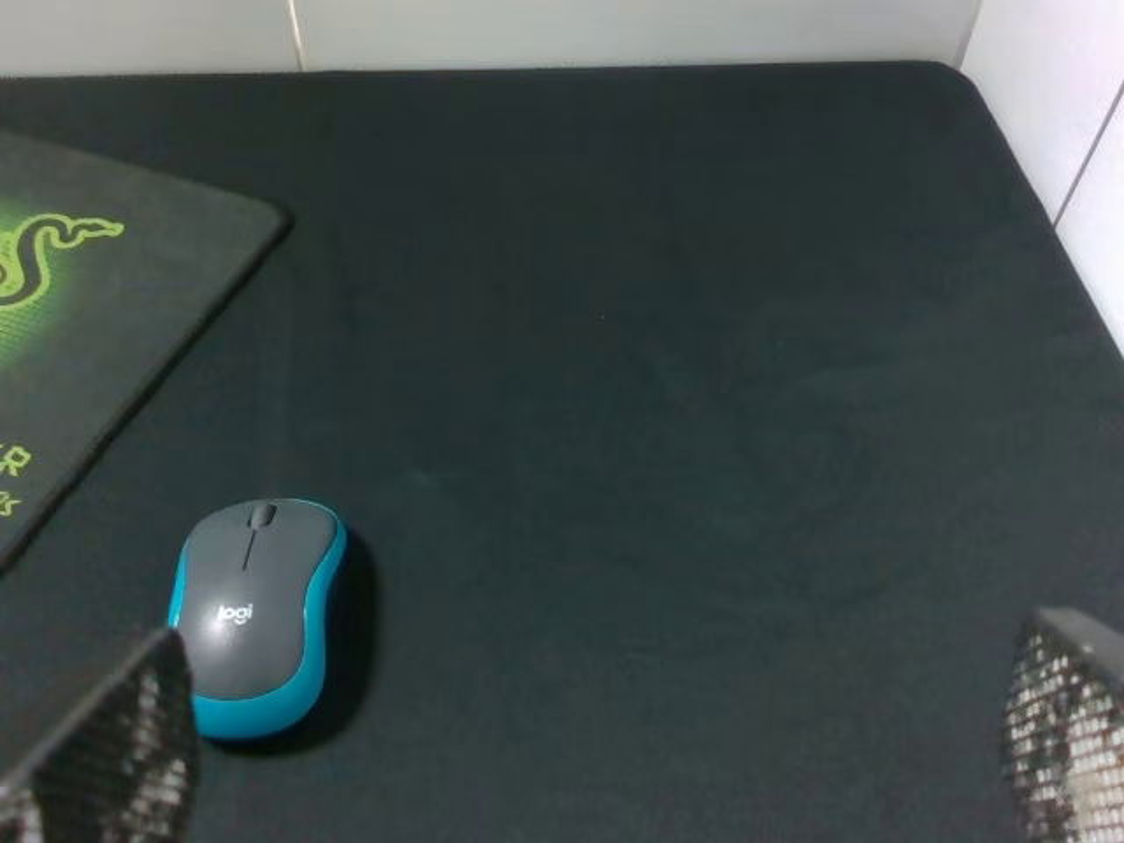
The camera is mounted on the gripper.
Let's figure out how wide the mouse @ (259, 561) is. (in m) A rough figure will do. Something like 0.05m.
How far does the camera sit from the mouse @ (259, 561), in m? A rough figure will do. About 0.38m.
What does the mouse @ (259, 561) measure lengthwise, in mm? 89mm, roughly.
